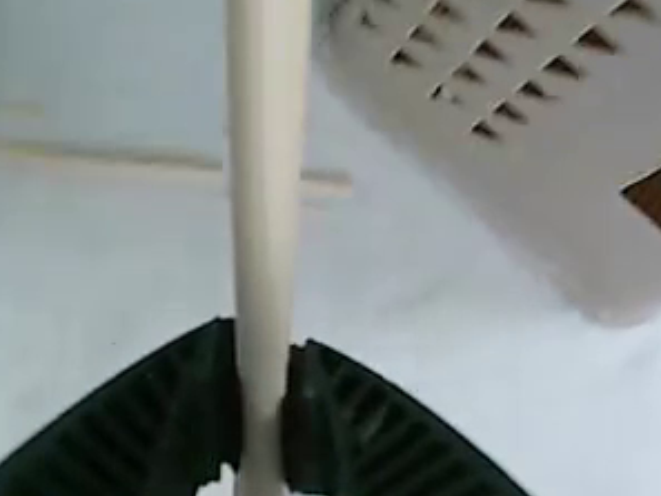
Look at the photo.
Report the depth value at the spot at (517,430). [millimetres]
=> 306 mm
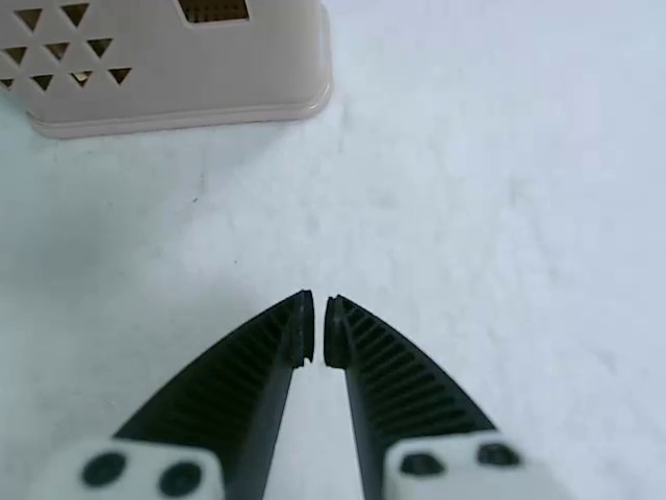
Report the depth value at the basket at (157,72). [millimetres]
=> 177 mm
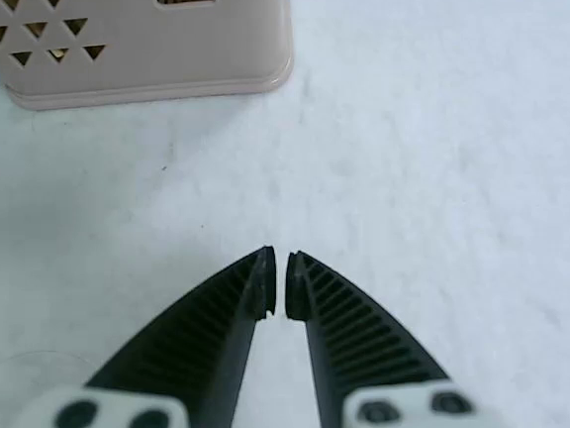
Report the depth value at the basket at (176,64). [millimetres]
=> 195 mm
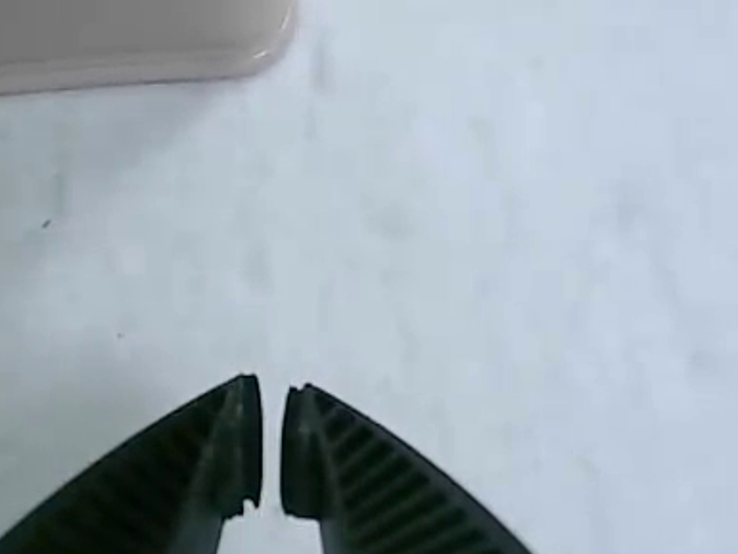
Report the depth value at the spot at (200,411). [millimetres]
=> 128 mm
